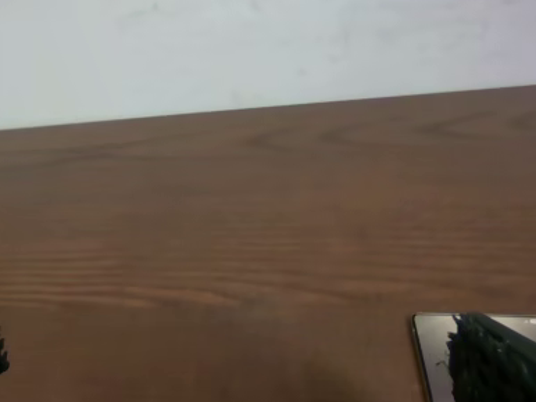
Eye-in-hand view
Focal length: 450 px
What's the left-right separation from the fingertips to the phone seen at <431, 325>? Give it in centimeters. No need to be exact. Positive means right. 13
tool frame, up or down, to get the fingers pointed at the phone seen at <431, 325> down
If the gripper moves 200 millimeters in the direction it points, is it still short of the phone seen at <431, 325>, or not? no
